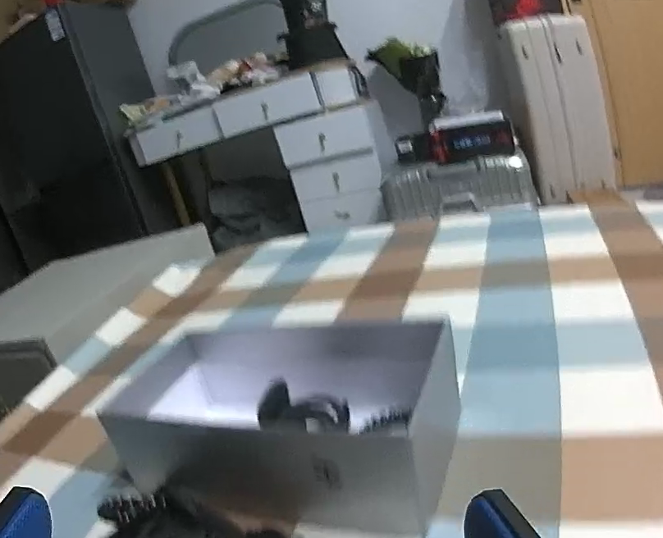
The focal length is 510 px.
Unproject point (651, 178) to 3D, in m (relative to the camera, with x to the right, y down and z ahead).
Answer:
(1.433, -0.453, 1.912)

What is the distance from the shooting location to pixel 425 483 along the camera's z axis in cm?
20.1

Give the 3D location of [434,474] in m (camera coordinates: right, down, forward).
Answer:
(0.050, 0.093, 0.217)

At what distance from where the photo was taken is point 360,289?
498 mm

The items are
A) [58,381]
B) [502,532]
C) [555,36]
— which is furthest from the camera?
[555,36]

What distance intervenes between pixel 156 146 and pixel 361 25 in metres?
0.996

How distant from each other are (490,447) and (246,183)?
2.033 metres

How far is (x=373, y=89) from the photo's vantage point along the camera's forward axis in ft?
6.649

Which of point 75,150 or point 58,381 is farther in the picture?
point 75,150

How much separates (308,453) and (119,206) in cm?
206.5

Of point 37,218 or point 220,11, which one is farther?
point 37,218

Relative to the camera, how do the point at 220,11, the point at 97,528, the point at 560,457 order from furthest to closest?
the point at 220,11 > the point at 97,528 > the point at 560,457

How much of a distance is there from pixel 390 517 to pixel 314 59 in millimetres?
1753

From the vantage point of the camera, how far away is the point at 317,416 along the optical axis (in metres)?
0.264

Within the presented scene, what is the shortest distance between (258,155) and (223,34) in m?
0.591

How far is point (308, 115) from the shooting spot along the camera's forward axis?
1748mm

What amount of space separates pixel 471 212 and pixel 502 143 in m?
0.235

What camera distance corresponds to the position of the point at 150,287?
2.102ft

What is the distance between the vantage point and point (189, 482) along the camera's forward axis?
0.247m

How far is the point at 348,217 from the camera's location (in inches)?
73.76

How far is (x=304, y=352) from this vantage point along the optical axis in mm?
305

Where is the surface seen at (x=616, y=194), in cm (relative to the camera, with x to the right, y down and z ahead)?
(90.1, -26.2, 140.9)

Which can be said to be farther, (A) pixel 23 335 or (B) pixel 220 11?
(B) pixel 220 11
